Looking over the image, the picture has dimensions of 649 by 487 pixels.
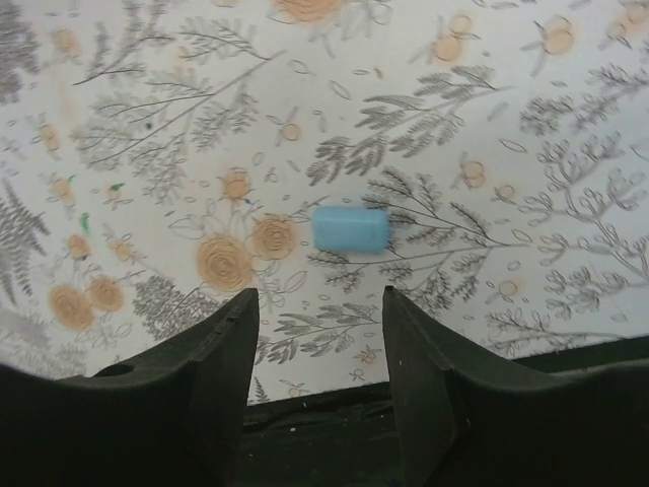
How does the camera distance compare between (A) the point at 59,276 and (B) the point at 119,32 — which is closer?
(B) the point at 119,32

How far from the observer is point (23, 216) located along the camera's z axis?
0.948 ft

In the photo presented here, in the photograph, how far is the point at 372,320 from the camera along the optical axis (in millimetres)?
248

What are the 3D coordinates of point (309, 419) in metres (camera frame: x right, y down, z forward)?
(-0.011, 0.126, 0.292)

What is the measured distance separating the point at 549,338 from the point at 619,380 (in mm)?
219

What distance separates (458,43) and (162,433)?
0.650 feet

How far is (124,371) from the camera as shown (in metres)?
0.07

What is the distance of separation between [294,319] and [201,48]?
169mm

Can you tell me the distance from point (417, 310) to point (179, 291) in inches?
8.01

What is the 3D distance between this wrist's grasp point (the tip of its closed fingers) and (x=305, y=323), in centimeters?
11.5

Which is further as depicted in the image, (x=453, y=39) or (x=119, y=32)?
(x=119, y=32)

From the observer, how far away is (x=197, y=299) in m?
0.28

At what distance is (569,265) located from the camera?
208mm

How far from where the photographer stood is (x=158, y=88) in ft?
0.76

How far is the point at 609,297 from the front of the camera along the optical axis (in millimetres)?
209

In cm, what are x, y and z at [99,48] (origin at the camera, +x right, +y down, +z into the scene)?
(-13.2, -11.7, 23.1)

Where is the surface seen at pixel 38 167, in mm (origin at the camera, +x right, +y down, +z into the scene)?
(-197, -55, 271)

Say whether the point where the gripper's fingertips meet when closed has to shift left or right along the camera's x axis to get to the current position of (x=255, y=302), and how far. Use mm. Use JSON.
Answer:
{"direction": "left", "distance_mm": 22}

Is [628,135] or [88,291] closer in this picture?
[628,135]

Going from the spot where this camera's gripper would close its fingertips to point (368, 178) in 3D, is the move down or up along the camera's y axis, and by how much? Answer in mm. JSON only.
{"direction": "up", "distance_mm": 57}

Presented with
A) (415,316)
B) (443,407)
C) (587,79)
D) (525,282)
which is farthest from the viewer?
(525,282)

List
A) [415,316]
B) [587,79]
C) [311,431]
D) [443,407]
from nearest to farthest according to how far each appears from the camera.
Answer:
[443,407] < [415,316] < [587,79] < [311,431]

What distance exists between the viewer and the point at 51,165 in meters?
0.27

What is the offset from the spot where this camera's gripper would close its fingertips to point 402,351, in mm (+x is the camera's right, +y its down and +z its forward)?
(23, 10, -39)

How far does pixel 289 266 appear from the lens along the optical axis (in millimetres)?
249

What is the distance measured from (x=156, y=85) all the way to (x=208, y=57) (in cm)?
3.8
